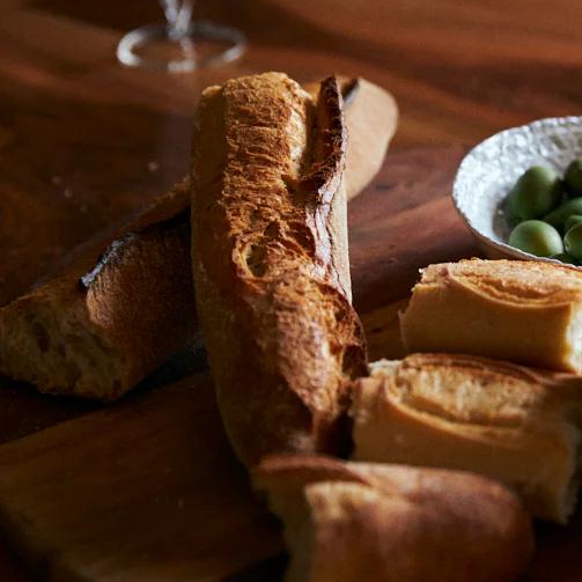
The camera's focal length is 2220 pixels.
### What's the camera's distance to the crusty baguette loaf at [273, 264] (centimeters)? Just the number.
73.3

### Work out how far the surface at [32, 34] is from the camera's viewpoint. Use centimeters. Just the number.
110.5

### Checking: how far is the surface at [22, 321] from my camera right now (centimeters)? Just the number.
74.7

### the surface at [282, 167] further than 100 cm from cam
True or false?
false

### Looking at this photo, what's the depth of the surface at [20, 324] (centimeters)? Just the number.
74.7

